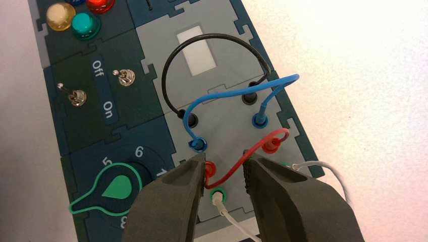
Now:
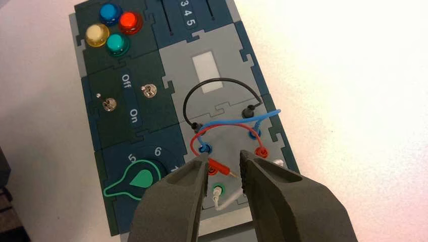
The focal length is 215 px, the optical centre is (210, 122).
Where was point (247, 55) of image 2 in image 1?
[244, 26]
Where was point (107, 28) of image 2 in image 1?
[73, 8]
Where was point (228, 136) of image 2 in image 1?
[227, 126]
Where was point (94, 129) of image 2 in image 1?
[59, 130]
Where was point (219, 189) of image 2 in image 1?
[220, 195]
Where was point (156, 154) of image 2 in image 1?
[137, 155]
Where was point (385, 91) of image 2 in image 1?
[409, 66]
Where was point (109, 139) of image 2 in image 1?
[78, 141]
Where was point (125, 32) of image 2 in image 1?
[95, 11]
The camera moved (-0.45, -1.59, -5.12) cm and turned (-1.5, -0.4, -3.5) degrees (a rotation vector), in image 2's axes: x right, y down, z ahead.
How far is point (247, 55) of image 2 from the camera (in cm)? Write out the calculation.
Match in image 1: (244, 26)
Lens distortion: small
With the camera's turn undone = (244, 26) rotated by (1.5, 0.4, 3.5) degrees = (252, 21)
Parallax in y = 21 - 55 = -34 px
Pixels from centre = 21 - 122 = -101 px
Depth = (focal length * move down - pixels from centre * move ahead) / parallax = (215 * (-1.59) - (-101) * (-5.12)) / (-34) = (-341.85 - 517.12) / (-34) = -858.97 / (-34) = 25.3 cm
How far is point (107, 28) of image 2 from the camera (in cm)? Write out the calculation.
Match in image 1: (73, 8)
Lens distortion: small
With the camera's turn undone = (73, 8) rotated by (1.5, 0.4, 3.5) degrees = (81, -7)
Parallax in y = -7 - 28 = -35 px
Pixels from centre = -7 - 122 = -129 px
Depth = (focal length * move down - pixels from centre * move ahead) / parallax = (215 * (-1.59) - (-129) * (-5.12)) / (-35) = (-341.85 - 660.48) / (-35) = -1002.33 / (-35) = 28.6 cm
